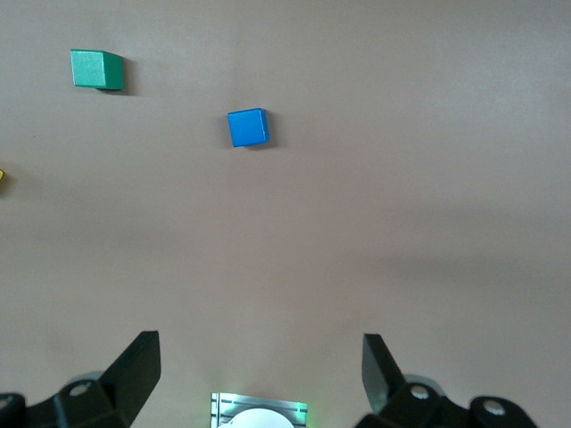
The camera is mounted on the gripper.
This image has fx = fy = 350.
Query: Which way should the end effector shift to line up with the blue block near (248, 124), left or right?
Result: Left, I think.
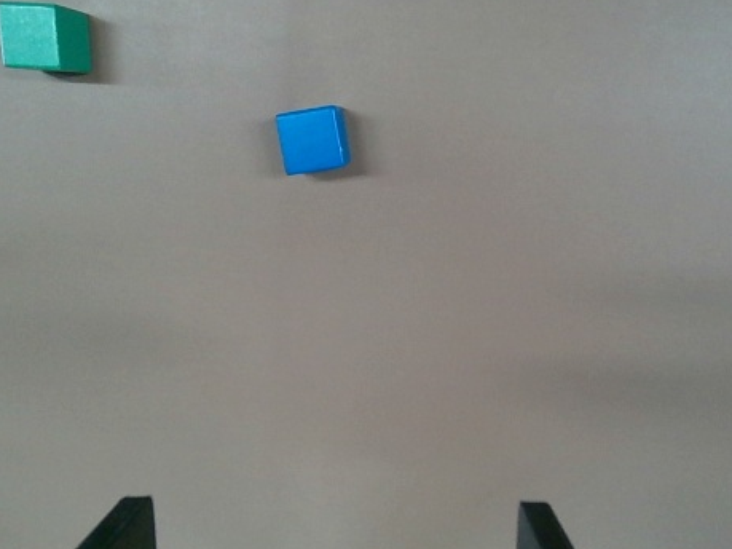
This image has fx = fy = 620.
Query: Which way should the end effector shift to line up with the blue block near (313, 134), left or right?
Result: Left, I think.
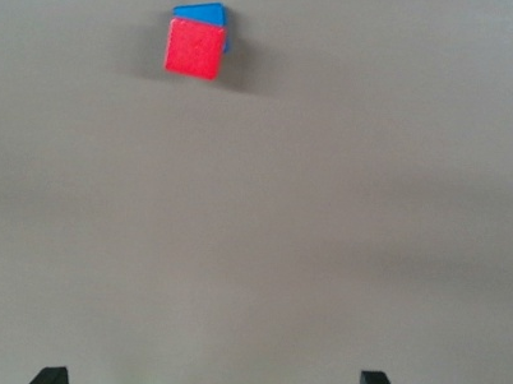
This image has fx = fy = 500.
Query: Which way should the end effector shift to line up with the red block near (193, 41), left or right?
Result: Left, I think.
